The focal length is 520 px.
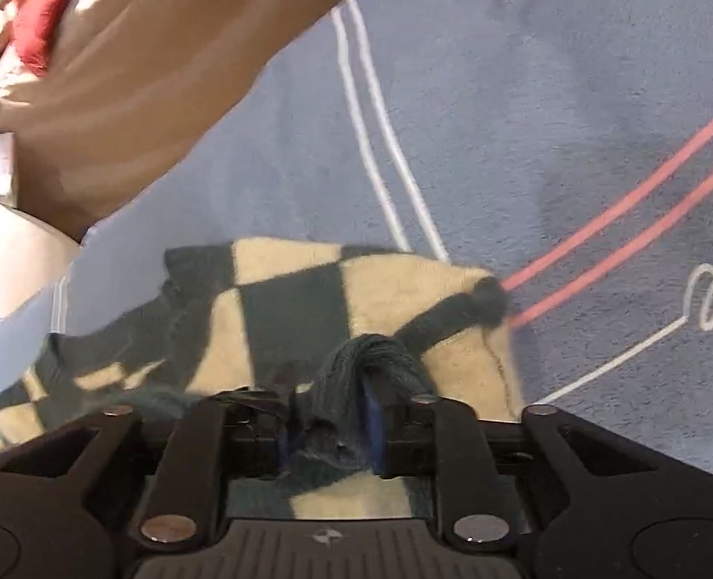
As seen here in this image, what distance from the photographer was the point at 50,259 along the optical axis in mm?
1024

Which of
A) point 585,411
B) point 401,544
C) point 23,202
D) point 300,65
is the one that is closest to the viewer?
point 401,544

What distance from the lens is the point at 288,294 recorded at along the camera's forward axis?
23.2cm

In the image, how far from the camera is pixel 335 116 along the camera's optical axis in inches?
10.36

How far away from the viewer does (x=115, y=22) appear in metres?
0.79

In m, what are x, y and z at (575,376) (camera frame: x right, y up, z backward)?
(0.072, -0.030, -0.162)

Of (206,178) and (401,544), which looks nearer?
(401,544)

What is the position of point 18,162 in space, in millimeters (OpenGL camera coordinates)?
(-773, 275, -1003)

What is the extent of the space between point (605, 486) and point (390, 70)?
0.752ft

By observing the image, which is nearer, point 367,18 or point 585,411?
point 585,411

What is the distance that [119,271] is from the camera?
0.35m

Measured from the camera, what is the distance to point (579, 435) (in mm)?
81

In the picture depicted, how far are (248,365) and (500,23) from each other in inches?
7.63

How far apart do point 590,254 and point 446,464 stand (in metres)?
0.12

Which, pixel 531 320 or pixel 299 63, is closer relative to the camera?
pixel 531 320

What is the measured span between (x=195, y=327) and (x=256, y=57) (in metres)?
0.85

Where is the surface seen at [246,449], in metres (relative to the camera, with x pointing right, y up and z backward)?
(-0.019, -0.029, -0.090)

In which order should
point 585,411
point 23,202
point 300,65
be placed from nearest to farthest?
1. point 585,411
2. point 300,65
3. point 23,202

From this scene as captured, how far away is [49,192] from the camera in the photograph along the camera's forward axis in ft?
3.69

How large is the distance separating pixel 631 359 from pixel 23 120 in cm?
116.1

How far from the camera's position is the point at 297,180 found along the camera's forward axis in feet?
0.87

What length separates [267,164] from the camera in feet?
0.94
